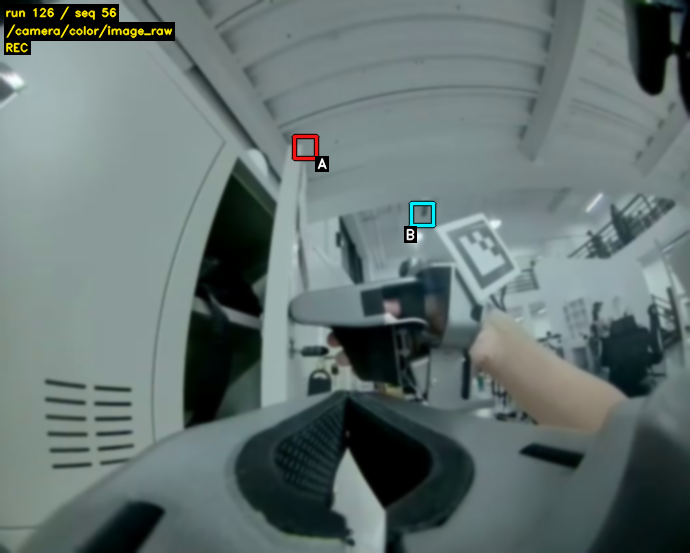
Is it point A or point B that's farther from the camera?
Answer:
point B
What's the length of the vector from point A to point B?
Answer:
4.20 meters
